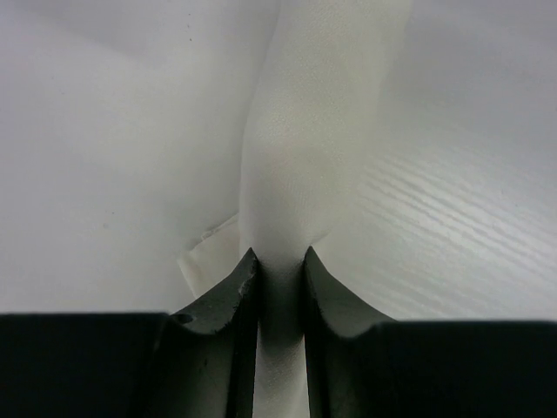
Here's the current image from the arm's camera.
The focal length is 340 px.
Prompt: Along the viewing direction, how far away is point 376,192?
(A) 8 centimeters
(B) 16 centimeters
Response: B

Prompt: How far is point 389,375 from where the picture was taken?
(A) 2 centimeters
(B) 4 centimeters
(C) 9 centimeters
Response: B

Prompt: which one is more distant point 331,96 or point 16,205
(A) point 16,205
(B) point 331,96
Response: A

Prompt: What depth would a depth sensor at the camera report for point 456,266?
(A) 5 centimeters
(B) 3 centimeters
(C) 16 centimeters
(D) 9 centimeters
Response: C

Prompt: Camera-to-point 522,219 range?
(A) 32 centimeters
(B) 66 centimeters
(C) 7 centimeters
(D) 15 centimeters
Response: D

Prompt: I'd like the distance from the camera to point 92,299.
(A) 3 centimeters
(B) 6 centimeters
(C) 10 centimeters
(D) 18 centimeters
Response: D

Prompt: Find the distance between point 456,266 and point 331,96.
(A) 10 centimeters
(B) 20 centimeters
(C) 41 centimeters
(D) 85 centimeters
Response: A

